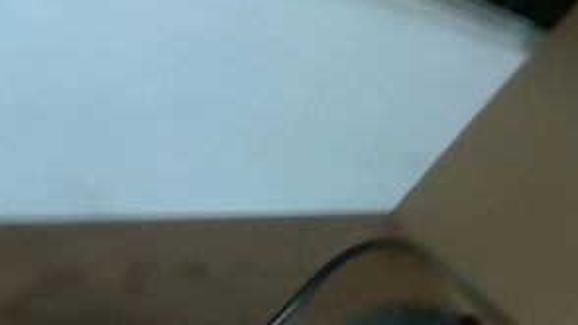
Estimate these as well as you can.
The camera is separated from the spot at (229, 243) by 84 centimetres.
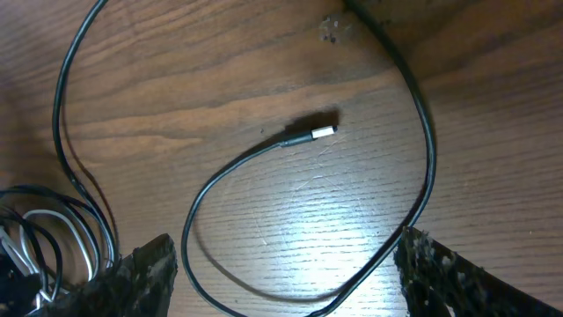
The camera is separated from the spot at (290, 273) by 20 centimetres.
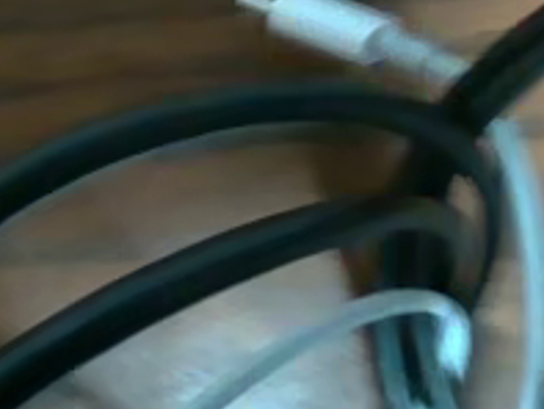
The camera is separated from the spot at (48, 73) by 14 centimetres.
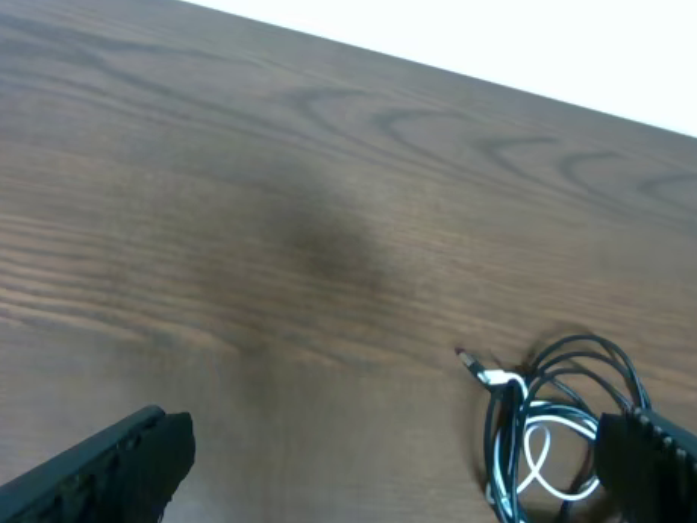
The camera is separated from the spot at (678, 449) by 7 centimetres.
